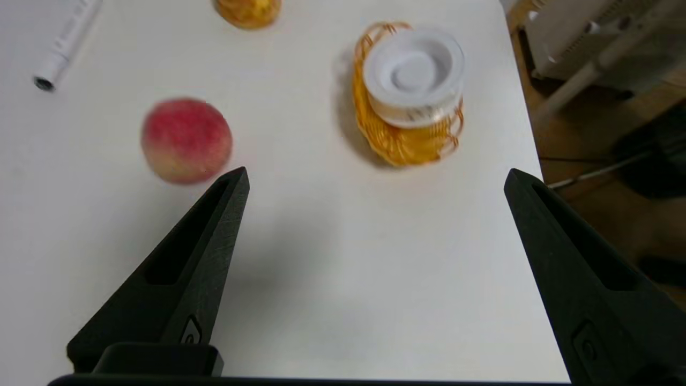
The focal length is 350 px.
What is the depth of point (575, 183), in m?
1.406
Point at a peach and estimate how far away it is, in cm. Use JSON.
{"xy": [186, 140], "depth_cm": 27.9}
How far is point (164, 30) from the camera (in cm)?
39.8
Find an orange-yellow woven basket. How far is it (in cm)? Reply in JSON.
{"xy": [402, 145], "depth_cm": 35.5}
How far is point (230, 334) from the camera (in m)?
0.291
